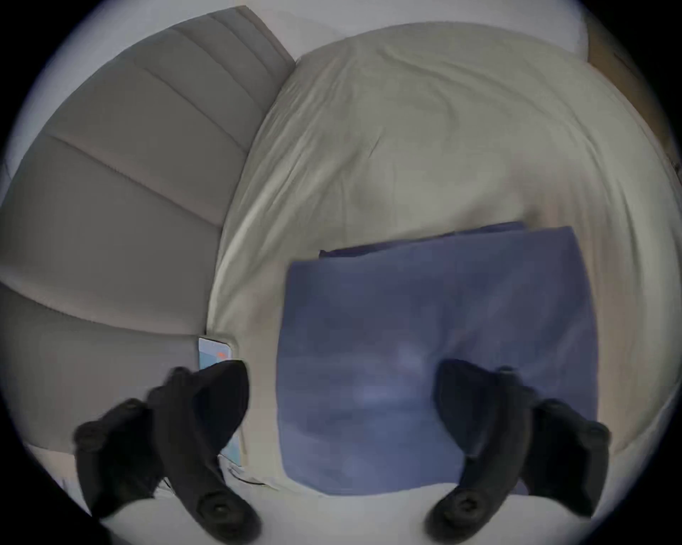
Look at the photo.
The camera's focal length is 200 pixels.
Query: Estimate, in the real 3D scene, the distance from the spot at column 202, row 257 to the spot at column 465, row 138.
Result: 0.341m.
Query: Estimate, in the real 3D scene, the distance from the spot at column 318, row 274 to the spot at column 275, row 404.
Result: 0.127m.
Query: Estimate, in the real 3D scene, the distance from the spot at column 368, row 240 to the spot at column 220, row 168.
Result: 0.266m.
Query: Which is further into the scene, the spot at column 393, row 114 or the spot at column 220, row 168?
Result: The spot at column 220, row 168.
